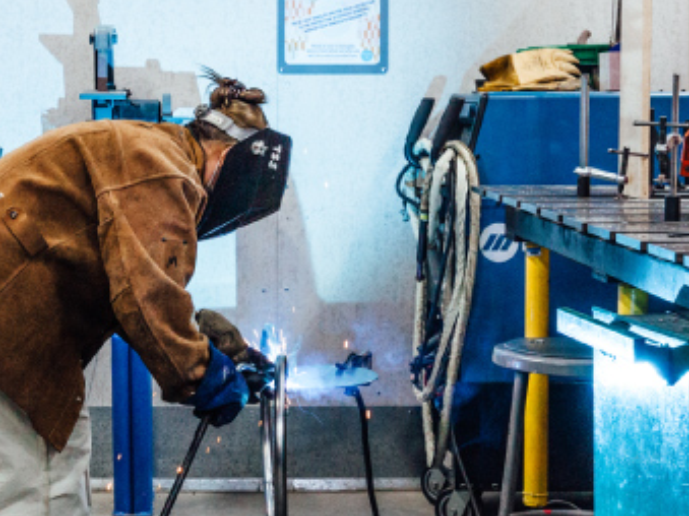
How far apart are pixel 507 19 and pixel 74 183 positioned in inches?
90.0

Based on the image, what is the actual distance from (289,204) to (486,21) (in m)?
0.88

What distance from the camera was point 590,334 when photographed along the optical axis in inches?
99.7

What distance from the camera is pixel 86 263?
9.40 feet

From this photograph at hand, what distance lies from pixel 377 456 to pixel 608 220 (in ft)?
7.15

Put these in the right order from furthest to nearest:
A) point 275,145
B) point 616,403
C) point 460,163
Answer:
point 460,163
point 275,145
point 616,403

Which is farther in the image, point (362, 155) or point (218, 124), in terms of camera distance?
point (362, 155)

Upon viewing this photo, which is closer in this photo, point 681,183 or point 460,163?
point 681,183

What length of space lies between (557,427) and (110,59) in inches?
68.8

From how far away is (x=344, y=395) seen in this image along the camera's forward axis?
4.71m

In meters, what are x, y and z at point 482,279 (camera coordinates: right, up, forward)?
(0.40, -0.06, 4.22)

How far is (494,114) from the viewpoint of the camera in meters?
4.20

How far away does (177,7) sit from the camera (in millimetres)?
4692

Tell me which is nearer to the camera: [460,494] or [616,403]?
[616,403]

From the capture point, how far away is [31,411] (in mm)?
2877

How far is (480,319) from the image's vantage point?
422 centimetres

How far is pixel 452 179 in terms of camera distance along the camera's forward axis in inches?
165

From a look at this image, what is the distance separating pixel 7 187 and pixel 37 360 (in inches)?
14.1

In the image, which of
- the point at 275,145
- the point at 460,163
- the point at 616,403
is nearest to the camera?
the point at 616,403

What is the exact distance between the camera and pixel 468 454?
14.2ft

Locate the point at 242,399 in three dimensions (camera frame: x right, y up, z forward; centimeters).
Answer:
(-20, -27, 273)

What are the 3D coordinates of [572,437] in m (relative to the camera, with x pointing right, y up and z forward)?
(0.70, -0.55, 4.39)

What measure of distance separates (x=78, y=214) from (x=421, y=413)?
6.79ft
